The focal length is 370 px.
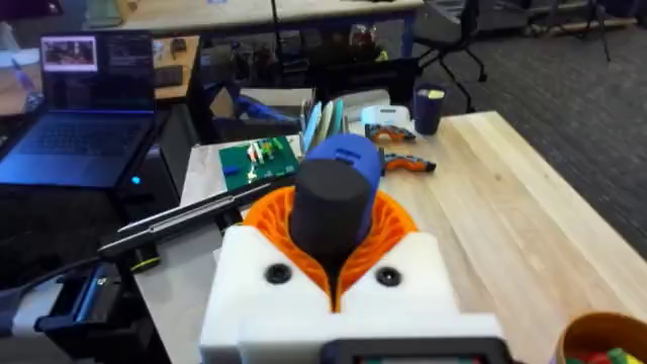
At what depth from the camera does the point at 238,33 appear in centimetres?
207.9

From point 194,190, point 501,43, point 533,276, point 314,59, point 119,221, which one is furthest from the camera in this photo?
point 501,43

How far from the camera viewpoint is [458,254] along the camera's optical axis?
2.010 ft

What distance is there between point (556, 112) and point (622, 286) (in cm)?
247.4

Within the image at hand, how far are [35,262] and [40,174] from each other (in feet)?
4.112

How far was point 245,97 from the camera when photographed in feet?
4.061

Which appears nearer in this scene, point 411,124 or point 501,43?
point 411,124

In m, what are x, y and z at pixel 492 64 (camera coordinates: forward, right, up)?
(3.322, 1.478, 1.008)

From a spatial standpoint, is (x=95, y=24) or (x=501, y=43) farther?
(x=501, y=43)

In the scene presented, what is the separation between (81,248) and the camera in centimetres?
181.4

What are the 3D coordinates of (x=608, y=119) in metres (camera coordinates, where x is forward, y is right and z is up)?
(2.538, 1.924, 0.388)

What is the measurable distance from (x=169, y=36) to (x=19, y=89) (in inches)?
32.31

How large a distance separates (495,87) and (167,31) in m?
2.419

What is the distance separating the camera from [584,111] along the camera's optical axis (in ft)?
8.638

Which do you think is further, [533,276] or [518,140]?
[518,140]

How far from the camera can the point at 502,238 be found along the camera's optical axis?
2.086 feet

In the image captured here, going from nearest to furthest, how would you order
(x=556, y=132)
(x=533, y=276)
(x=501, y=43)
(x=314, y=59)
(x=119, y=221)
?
1. (x=533, y=276)
2. (x=119, y=221)
3. (x=556, y=132)
4. (x=314, y=59)
5. (x=501, y=43)

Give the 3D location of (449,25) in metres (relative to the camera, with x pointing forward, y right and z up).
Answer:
(3.208, 1.050, 1.307)

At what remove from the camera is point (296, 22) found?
2159mm

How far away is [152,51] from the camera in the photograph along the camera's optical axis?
0.932m

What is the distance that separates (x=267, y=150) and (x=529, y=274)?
560mm

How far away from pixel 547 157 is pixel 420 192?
1911mm

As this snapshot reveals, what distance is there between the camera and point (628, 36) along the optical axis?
12.077 ft
